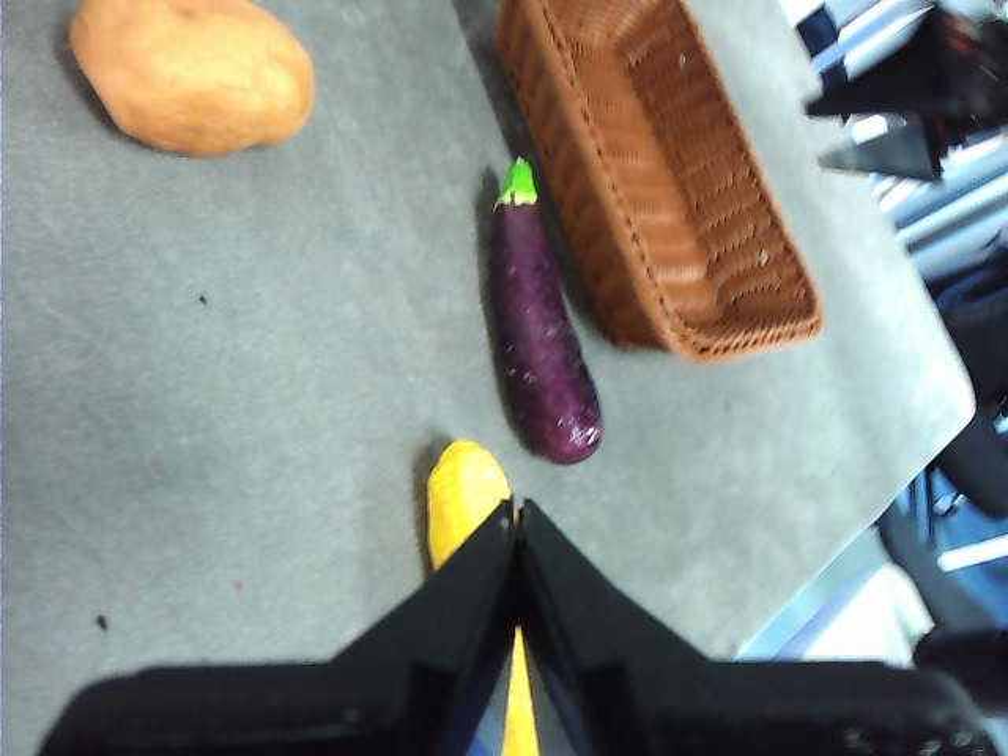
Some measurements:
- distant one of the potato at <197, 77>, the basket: The basket.
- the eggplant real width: 3.8 cm.
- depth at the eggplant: 34.8 cm.
